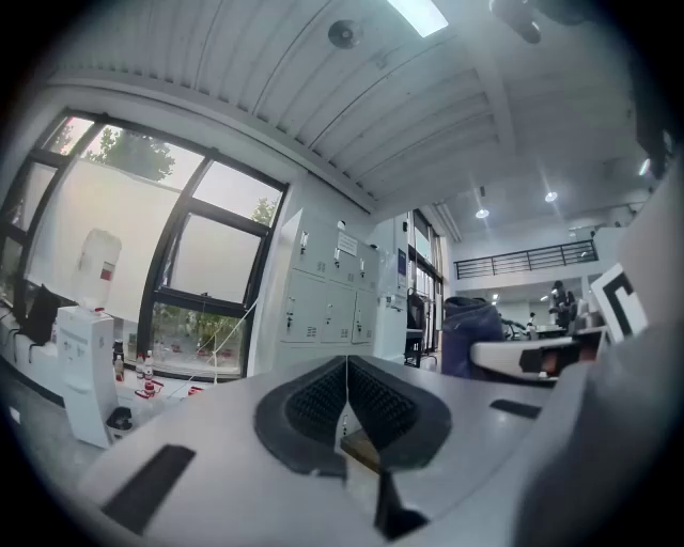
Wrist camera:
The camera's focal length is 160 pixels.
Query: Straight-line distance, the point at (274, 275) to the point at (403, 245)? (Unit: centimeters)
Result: 255 cm
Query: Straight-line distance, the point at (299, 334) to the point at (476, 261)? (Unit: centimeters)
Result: 707 cm
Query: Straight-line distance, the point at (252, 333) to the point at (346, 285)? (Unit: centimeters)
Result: 97 cm
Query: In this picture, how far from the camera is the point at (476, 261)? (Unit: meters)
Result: 5.31 m
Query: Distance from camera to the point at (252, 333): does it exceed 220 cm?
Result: no
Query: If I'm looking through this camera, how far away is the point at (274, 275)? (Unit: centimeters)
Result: 117 cm
